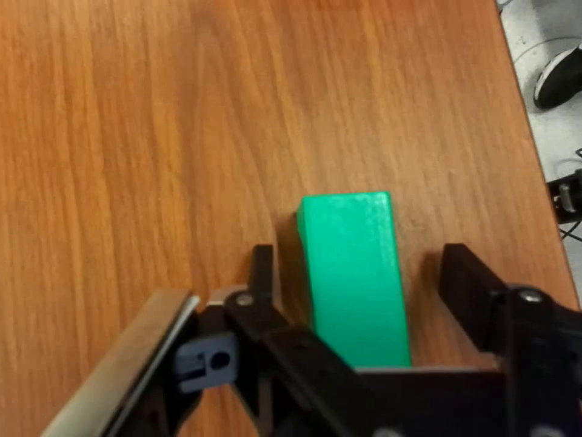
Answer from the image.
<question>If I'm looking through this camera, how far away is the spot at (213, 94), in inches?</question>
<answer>about 7.4 inches</answer>
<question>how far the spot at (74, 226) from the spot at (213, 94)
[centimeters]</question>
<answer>about 7.7 centimeters</answer>
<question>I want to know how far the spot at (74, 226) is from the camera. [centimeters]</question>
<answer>about 17.6 centimeters</answer>
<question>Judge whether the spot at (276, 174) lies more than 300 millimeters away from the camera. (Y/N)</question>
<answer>N</answer>
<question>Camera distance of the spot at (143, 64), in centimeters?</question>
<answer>about 18.8 centimeters</answer>
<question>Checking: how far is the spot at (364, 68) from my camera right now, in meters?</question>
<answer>about 0.193 meters</answer>
